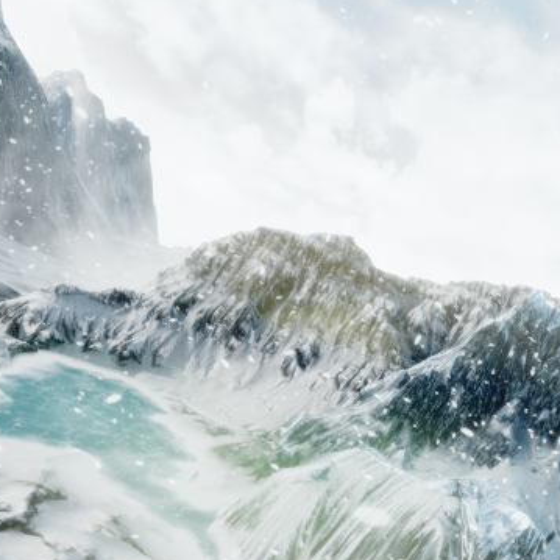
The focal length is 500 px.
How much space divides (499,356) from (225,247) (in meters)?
8.03

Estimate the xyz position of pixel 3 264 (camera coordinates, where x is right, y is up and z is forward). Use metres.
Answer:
(-9.97, 0.42, 18.86)

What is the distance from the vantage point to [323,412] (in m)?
11.0

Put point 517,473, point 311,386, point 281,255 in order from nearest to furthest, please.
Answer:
1. point 517,473
2. point 311,386
3. point 281,255

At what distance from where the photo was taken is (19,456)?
565cm

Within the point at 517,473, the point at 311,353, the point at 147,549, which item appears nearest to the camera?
the point at 147,549

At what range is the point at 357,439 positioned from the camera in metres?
8.15

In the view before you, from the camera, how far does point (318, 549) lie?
508 cm

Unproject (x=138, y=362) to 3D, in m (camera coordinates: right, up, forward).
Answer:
(-3.14, -1.89, 11.11)

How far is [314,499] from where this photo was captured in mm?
5543

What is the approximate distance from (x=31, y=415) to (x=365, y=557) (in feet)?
17.8

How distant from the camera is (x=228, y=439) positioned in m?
8.65

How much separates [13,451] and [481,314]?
41.7 feet

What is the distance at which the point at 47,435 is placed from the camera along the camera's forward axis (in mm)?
6865

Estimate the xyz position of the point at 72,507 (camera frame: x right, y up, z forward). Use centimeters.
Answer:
(-202, -223, 467)

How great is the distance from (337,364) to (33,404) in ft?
22.8

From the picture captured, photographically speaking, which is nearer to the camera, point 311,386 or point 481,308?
point 311,386

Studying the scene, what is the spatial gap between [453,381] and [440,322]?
4.77 m

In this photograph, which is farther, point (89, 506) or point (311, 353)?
point (311, 353)

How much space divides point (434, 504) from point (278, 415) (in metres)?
5.86

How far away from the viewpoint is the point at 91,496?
5224 mm

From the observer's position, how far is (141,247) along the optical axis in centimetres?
6372

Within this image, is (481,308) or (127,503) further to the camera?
(481,308)
